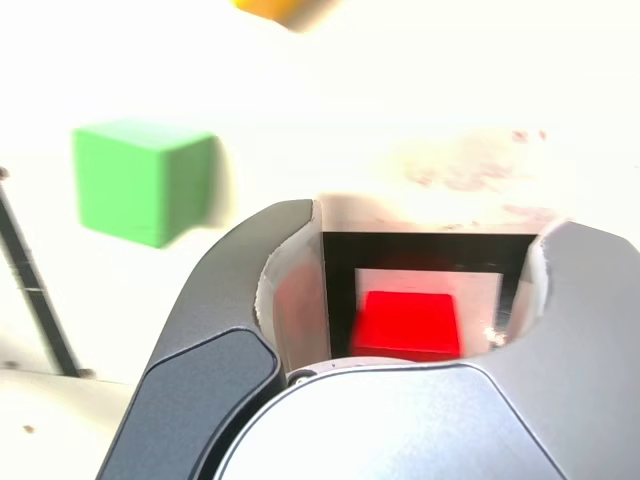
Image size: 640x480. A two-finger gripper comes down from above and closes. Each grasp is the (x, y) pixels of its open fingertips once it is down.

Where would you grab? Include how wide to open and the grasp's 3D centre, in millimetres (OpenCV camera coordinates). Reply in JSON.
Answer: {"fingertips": [[103, 95], [223, 237]], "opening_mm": 77, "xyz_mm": [-66, -31, 169]}

